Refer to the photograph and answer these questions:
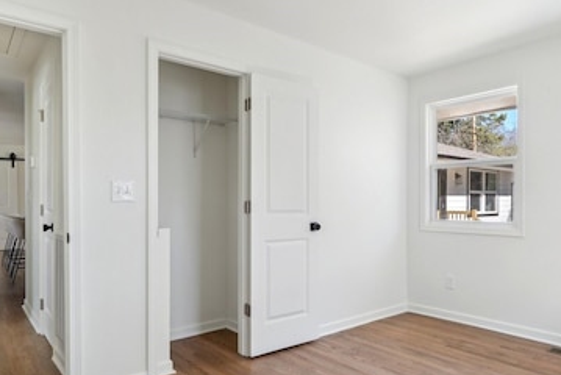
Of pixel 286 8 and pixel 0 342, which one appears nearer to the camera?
pixel 286 8

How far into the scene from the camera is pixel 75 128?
2607 millimetres

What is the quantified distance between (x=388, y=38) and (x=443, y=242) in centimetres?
193

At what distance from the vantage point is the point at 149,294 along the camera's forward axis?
9.19 feet

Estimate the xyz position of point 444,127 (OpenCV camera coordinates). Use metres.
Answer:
(1.64, -0.60, 4.09)

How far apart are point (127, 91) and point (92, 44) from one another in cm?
29

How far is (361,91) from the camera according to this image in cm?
395

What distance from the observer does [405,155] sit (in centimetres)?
429

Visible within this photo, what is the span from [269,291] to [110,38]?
1.93 metres

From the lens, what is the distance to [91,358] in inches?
102

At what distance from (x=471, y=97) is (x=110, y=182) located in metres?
3.01

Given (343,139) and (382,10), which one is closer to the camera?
(382,10)

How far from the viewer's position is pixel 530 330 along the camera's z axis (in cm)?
317

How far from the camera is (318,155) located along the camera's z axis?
357cm

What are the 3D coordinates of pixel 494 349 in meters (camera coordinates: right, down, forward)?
(1.63, 1.23, 3.01)

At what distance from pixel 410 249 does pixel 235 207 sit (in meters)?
1.80

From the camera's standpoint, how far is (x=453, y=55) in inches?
142

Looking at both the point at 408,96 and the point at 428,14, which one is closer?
the point at 428,14

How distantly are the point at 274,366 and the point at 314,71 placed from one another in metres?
2.33

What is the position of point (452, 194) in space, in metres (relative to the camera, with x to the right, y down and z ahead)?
(1.68, 0.07, 3.96)

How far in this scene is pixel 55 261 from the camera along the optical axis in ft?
11.0
